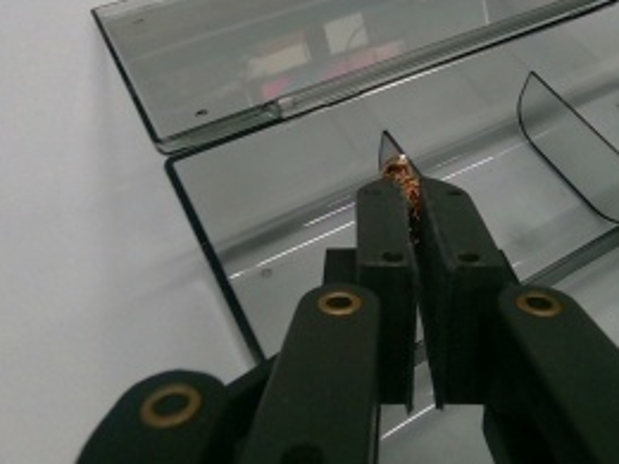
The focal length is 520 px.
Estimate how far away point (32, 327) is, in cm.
13.9
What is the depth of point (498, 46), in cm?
15.8
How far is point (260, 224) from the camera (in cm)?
15.9
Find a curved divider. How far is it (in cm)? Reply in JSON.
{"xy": [577, 151], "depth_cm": 17.7}
